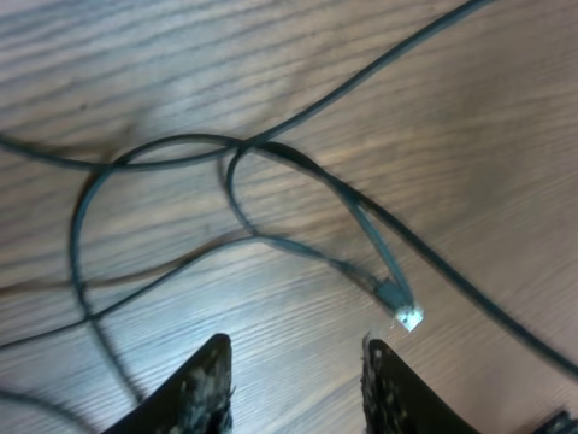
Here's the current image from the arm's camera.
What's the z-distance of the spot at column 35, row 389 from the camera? About 20.3 centimetres
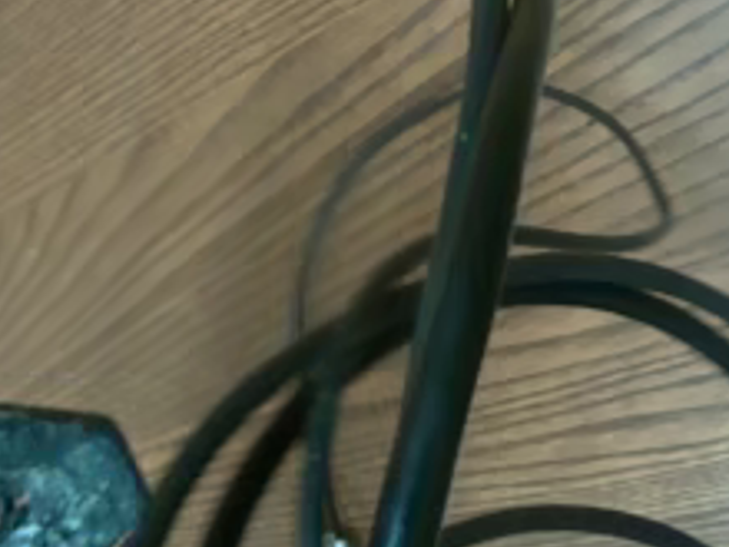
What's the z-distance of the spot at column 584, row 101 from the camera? About 33.2 centimetres
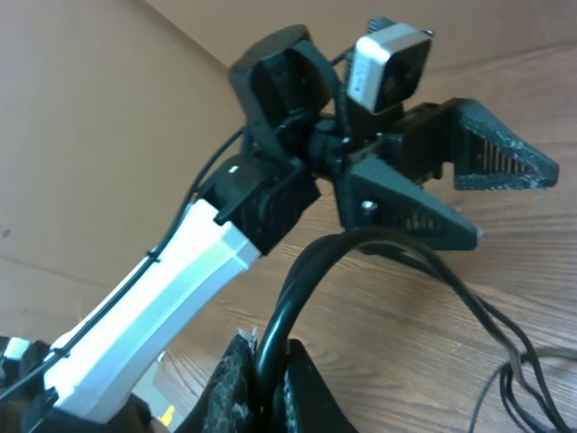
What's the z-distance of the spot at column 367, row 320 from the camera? About 63.5 centimetres
